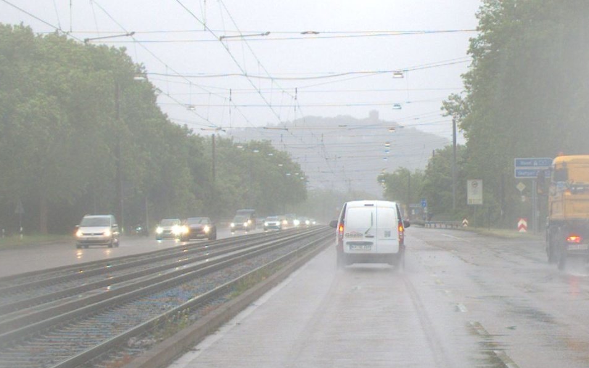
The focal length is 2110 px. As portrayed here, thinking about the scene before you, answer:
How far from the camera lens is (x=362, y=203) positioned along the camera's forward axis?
5250 cm

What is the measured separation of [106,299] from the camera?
38.1 metres

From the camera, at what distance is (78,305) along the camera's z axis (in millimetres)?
34556

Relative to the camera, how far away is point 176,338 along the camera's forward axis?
23.5 meters

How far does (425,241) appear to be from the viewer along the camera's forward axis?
52768mm

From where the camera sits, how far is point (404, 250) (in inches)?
2064

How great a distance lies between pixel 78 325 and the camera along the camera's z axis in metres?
30.2
